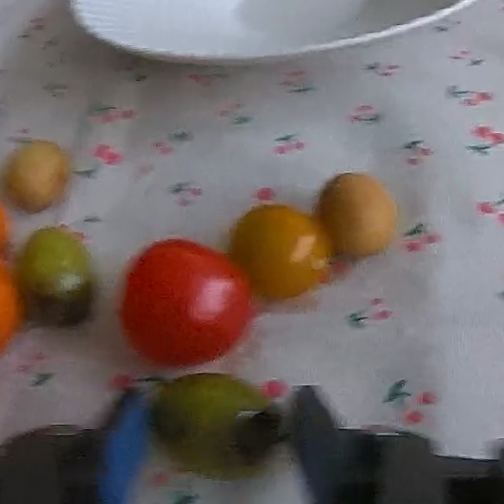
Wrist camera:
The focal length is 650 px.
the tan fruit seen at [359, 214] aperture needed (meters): 0.023
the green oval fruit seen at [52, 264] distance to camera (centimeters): 20.6
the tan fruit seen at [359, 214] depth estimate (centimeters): 19.5
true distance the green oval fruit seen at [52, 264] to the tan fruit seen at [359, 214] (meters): 0.100
